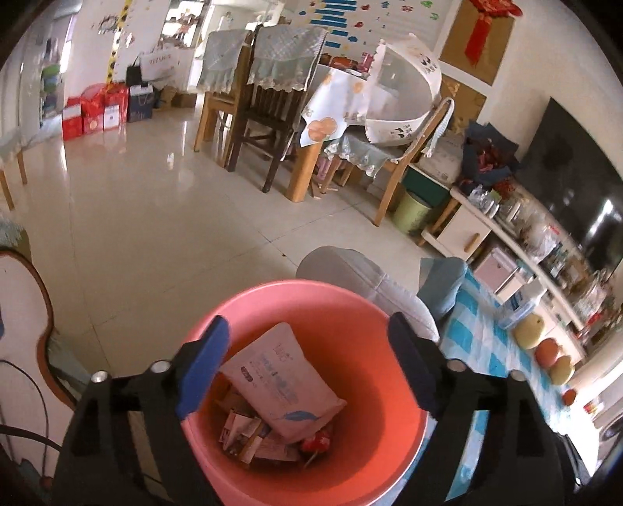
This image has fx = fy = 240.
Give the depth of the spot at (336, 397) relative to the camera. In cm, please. 24.9
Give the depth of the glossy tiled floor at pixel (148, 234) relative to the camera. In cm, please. 87.6
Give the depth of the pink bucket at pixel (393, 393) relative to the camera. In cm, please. 20.8
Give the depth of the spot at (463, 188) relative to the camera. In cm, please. 118.7
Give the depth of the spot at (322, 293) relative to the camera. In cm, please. 23.8
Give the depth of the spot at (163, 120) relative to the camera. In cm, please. 198.1
